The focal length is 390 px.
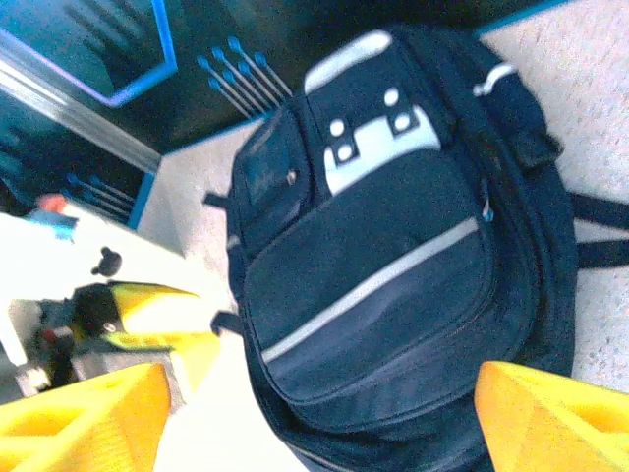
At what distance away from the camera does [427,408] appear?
0.26m

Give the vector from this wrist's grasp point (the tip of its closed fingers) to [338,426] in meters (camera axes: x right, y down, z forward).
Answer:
(0.017, 0.116, 0.217)

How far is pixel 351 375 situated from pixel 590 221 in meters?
0.24

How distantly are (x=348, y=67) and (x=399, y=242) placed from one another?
235mm

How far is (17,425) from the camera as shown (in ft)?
0.22

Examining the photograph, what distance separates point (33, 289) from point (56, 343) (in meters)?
0.04

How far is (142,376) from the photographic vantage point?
0.08m

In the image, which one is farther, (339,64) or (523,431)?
(339,64)

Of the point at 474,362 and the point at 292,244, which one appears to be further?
the point at 292,244

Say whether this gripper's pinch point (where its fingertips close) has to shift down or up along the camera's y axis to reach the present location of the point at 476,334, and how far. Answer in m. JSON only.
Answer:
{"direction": "down", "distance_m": 0.026}

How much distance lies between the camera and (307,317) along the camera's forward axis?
13.14 inches

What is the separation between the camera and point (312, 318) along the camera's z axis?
1.080 ft

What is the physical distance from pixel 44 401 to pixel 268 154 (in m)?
0.41

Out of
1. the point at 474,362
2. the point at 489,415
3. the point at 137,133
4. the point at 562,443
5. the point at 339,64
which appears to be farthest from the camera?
the point at 137,133

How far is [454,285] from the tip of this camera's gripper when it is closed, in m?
0.18

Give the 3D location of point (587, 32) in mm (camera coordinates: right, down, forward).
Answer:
(275, -210, 387)

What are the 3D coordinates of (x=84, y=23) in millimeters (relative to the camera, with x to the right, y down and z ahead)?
(-352, -329, 578)

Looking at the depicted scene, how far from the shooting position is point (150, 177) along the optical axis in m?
0.86

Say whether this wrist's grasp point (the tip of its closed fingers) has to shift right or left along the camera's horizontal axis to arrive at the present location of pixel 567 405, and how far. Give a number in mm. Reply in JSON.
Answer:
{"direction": "right", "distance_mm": 44}

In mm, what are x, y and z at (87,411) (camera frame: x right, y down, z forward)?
(-41, 31, 68)

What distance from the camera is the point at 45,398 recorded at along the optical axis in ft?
0.24

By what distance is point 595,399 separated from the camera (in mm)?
70

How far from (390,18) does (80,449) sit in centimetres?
55.6

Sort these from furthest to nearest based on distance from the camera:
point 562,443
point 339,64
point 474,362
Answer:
point 339,64 > point 474,362 > point 562,443

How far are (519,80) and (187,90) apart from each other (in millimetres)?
546

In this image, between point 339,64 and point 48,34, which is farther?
point 48,34

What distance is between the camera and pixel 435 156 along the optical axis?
302 millimetres
